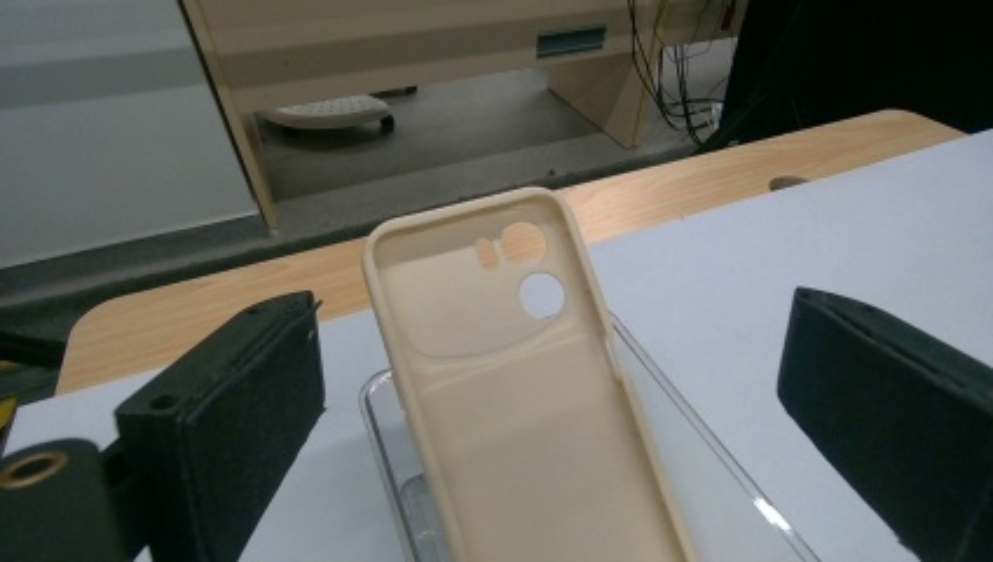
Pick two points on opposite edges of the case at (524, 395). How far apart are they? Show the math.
True size ≈ 7.7 cm
Opposite edges: (413, 432), (613, 366)
Size in pixels = √((613 − 413)² + (432 − 366)²) = 211 px
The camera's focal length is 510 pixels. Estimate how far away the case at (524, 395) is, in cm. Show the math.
Depth = focal length × true size ÷ size in pixels = 510 × 7.7 ÷ 211 = 18.6 cm
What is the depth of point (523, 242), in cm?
19.5
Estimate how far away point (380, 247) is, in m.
0.179
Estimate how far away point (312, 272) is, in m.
0.354
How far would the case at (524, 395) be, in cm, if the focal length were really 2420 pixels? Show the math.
Depth = focal length × true size ÷ size in pixels = 2420 × 7.7 ÷ 211 = 88.3 cm
